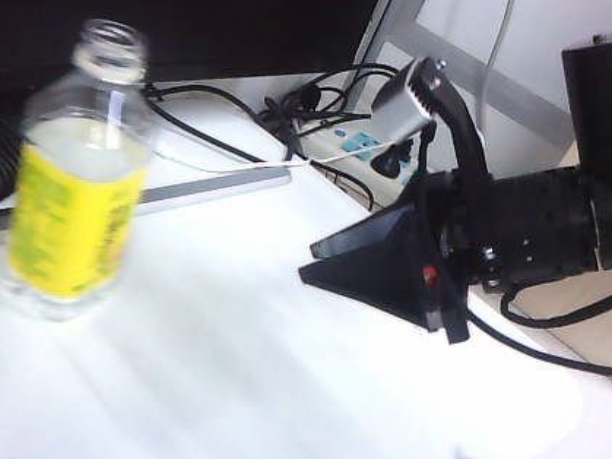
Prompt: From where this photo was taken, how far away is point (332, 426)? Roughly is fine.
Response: around 40 centimetres

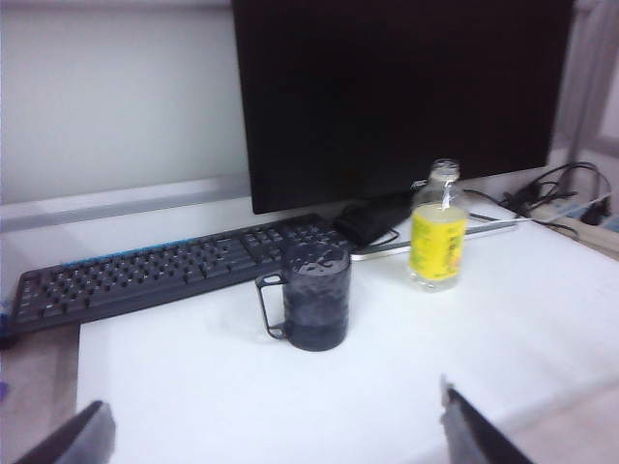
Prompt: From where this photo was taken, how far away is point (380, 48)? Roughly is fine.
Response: around 58 centimetres

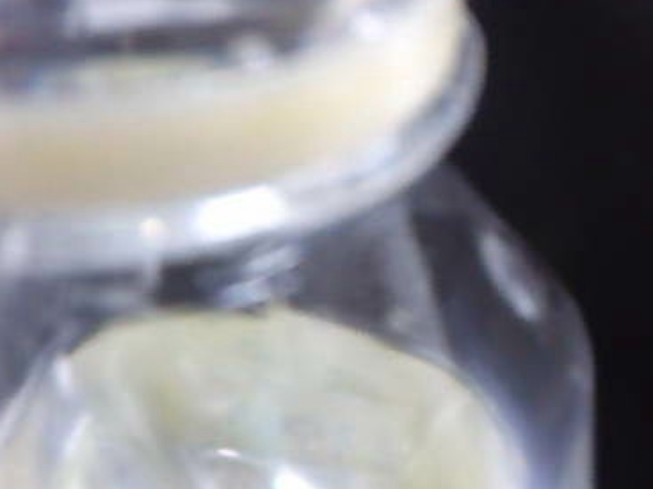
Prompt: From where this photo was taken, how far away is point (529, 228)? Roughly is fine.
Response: around 19 centimetres

